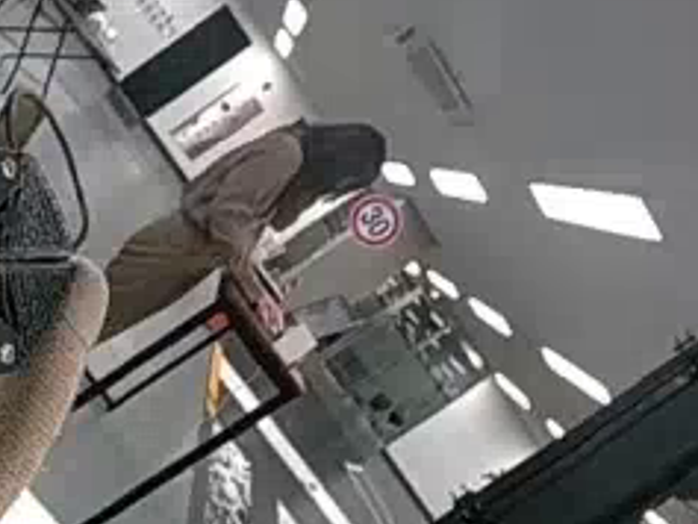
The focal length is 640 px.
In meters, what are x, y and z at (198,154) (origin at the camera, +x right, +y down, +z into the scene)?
(-1.997, -1.419, 8.282)

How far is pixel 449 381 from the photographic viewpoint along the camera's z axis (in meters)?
9.985

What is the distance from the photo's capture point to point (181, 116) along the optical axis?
8.070 meters

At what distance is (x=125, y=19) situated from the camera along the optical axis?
7.533 metres

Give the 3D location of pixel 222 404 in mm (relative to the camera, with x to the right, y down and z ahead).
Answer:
(-929, 1039, 4588)

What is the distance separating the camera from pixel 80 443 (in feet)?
8.295

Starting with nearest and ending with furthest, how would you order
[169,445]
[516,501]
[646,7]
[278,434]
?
[516,501], [646,7], [169,445], [278,434]

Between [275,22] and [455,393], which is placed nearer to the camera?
[275,22]

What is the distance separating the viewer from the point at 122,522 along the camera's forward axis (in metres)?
2.413

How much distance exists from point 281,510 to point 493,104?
9.904ft

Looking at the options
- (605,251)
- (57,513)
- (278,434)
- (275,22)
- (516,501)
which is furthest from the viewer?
(275,22)

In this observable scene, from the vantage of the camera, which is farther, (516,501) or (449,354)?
(449,354)

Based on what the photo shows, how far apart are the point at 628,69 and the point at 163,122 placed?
6.370 m

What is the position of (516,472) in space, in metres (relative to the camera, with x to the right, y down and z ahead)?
(0.467, 0.594, 1.858)

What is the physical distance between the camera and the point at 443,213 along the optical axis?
273.17 inches

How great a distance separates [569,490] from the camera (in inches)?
70.97

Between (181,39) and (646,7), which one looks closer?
(646,7)

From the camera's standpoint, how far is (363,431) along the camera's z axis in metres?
9.884

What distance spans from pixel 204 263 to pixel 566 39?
2.193 meters

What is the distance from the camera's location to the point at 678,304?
396.3cm

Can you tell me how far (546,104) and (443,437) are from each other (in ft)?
23.429

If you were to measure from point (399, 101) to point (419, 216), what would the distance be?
2108mm

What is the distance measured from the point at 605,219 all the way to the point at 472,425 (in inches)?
257.00
